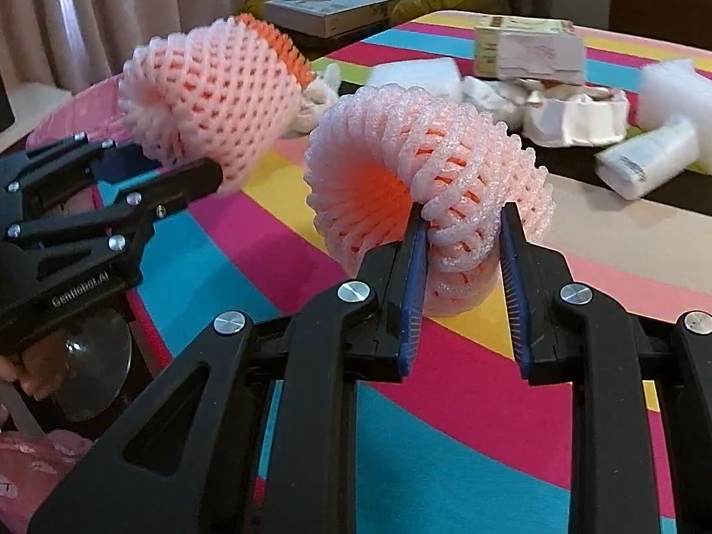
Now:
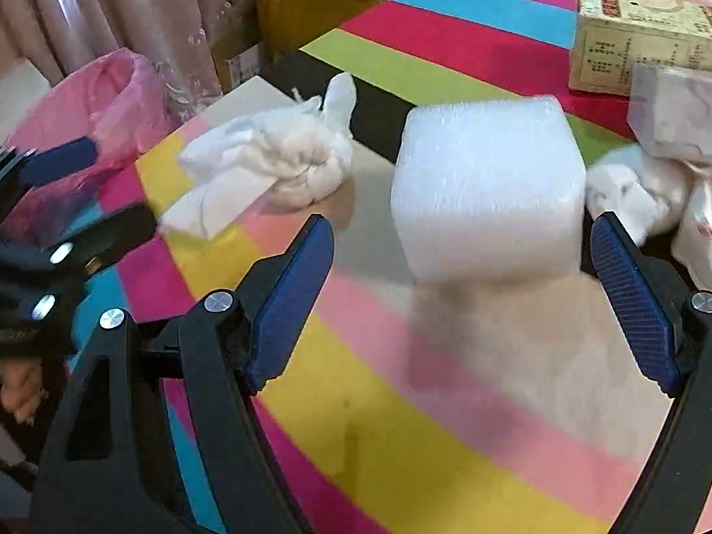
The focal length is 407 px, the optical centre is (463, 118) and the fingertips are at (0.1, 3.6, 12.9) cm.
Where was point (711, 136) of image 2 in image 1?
[531, 63]
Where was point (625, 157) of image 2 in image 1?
[488, 83]
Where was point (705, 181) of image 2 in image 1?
[535, 90]
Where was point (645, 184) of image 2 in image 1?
[499, 93]
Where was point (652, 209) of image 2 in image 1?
[503, 103]
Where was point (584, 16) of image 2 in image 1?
[474, 28]
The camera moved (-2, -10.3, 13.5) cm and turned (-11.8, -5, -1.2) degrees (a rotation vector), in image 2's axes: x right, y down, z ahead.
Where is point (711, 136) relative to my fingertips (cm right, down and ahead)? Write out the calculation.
Match in image 1: (531, 63)
Lens distortion: large, but it mostly cancels out here
With the camera's turn undone = (531, 63) rotated by (11.8, 5, 1.2) degrees = (575, -26)
Disparity in y = -26 - 136 = -162 px
Pixels from centre = -26 - 118 = -144 px
Depth = (focal length · move down - pixels from centre · move ahead) / disparity = (407 · (-10.3) - (-144) · 13.5) / (-162) = (-4192.1 - (-1944)) / (-162) = -2248.1 / (-162) = 13.9 cm
Right of the camera ≈ 9.8 cm
Down from the camera ≈ 0.7 cm
Offset = (right, down, depth) - fingertips = (9.8, 0.7, 13.9) - (0.1, 3.6, 12.9) = (9.7, -2.9, 1.0) cm
Between the fingers? no
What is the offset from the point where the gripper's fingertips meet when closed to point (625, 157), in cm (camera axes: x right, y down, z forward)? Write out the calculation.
Match in image 1: (488, 83)
Lens distortion: small
With the camera's turn undone = (488, 83) rotated by (11.8, 5, 1.2) degrees = (527, -4)
Disparity in y = -4 - 157 = -161 px
Pixels from centre = -4 - 118 = -122 px
Depth = (focal length · move down - pixels from centre · move ahead) / disparity = (407 · (-10.3) - (-122) · 13.5) / (-161) = (-4192.1 - (-1647)) / (-161) = -2545.1 / (-161) = 15.8 cm
Right of the camera ≈ 6.7 cm
Down from the camera ≈ 1.6 cm
Offset = (right, down, depth) - fingertips = (6.7, 1.6, 15.8) - (0.1, 3.6, 12.9) = (6.6, -2.0, 2.9) cm
Between the fingers? no
